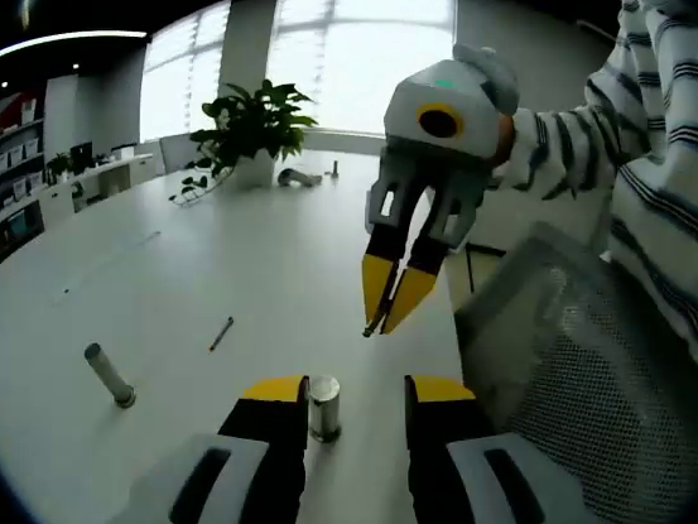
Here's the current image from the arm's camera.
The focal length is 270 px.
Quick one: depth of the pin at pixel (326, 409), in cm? 14.7cm
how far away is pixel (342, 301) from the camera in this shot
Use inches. 13.1in
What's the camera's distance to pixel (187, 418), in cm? 16.5cm
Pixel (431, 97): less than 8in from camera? yes
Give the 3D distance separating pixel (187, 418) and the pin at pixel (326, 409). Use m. 0.129m
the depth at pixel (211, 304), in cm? 29.8cm
